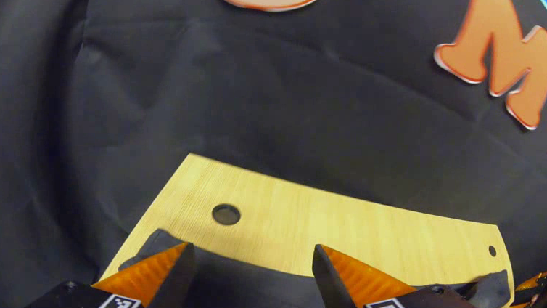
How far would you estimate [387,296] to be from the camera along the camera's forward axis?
77 millimetres

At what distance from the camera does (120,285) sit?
0.074m

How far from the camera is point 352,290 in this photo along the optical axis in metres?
0.088

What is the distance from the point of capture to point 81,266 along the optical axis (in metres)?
0.421

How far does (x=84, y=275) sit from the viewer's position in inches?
17.02

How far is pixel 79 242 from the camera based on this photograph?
0.419 m
